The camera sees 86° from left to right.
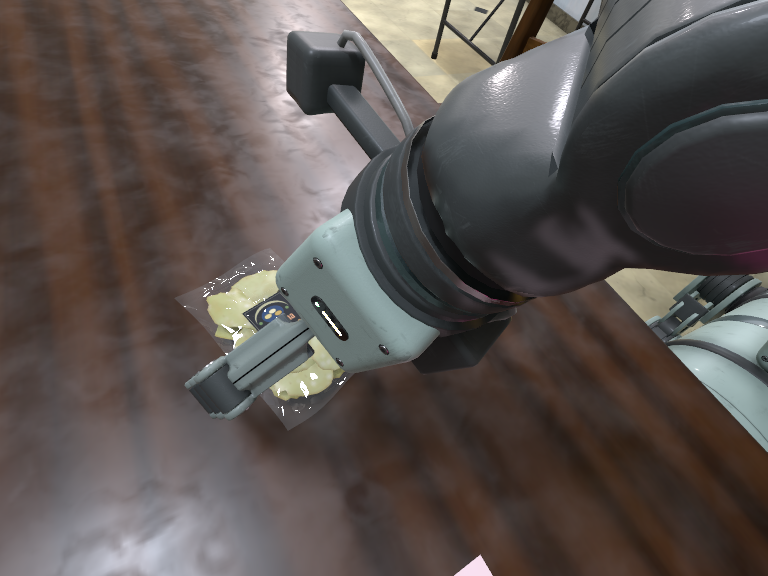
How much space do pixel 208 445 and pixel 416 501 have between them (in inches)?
5.33

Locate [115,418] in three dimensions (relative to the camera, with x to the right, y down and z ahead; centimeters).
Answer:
(-16.9, 8.2, 25.9)

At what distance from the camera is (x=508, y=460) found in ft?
0.938

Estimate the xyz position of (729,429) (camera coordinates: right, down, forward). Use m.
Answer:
(0.278, 0.114, 0.332)

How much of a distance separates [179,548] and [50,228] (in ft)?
0.898

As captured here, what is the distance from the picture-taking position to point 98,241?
1.107 ft

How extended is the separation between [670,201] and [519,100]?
0.146 ft

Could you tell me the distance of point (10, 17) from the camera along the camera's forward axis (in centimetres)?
51.9

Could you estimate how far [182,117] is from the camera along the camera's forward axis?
17.93 inches

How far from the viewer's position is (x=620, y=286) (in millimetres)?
1527

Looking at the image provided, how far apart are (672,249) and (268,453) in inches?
9.98

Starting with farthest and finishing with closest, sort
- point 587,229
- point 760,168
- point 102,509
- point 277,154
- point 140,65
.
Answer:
point 140,65 > point 277,154 > point 102,509 > point 587,229 > point 760,168

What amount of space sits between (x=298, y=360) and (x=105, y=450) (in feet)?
0.543

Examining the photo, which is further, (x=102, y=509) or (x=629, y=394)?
(x=629, y=394)

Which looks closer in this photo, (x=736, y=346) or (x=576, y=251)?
(x=576, y=251)

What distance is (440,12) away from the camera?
9.582 ft

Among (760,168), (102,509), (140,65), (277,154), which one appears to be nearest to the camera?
(760,168)

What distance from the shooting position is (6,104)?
16.50 inches

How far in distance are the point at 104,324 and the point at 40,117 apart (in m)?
0.274

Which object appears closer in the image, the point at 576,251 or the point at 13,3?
the point at 576,251

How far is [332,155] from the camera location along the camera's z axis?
46.0cm

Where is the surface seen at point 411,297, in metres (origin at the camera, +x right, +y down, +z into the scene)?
(0.008, 0.003, 0.125)

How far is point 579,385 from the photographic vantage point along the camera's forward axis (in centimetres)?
33.3
